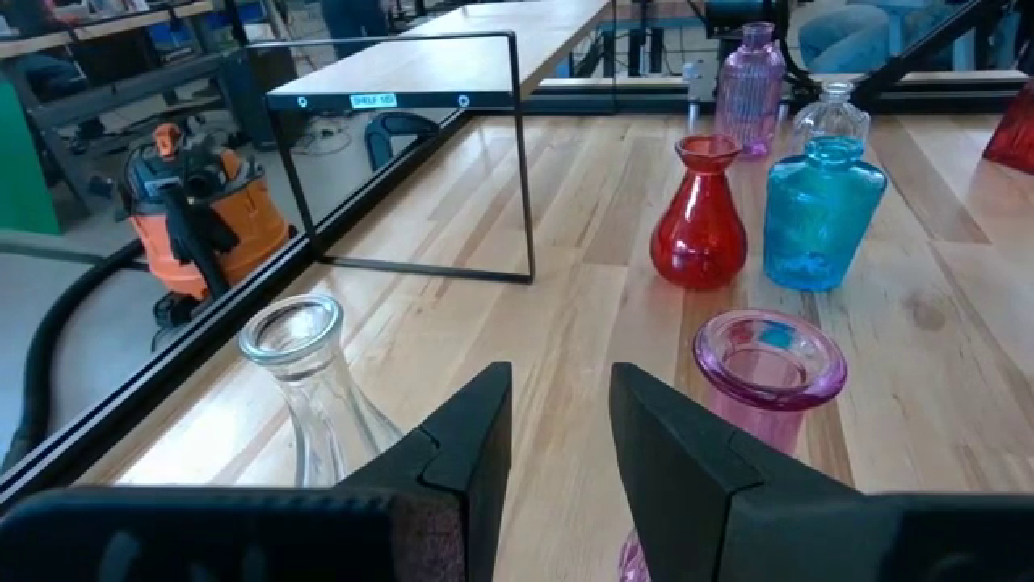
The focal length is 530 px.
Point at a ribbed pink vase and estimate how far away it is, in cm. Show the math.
Location: (752, 67)
Edges: (720, 84), (780, 93)
Apparent size = sqrt((780 - 720)^2 + (93 - 84)^2) = 61 px
True size ≈ 6.0 cm
Depth = focal length * true size / apparent size = 530 * 6.0 / 61 = 52.1 cm
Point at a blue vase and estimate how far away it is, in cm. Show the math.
Location: (828, 186)
Edges: (779, 283), (847, 138)
Apparent size = sqrt((847 - 779)^2 + (283 - 138)^2) = 160 px
True size ≈ 10.5 cm
Depth = focal length * true size / apparent size = 530 * 10.5 / 160 = 34.8 cm
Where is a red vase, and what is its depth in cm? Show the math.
Location: (698, 243)
Edges: (699, 136), (699, 288)
Apparent size = 288 - 136 = 152 px
True size ≈ 10.5 cm
Depth = focal length * true size / apparent size = 530 * 10.5 / 152 = 36.6 cm
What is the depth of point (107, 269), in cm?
222.2
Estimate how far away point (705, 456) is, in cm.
6.7
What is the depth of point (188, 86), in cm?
366.1
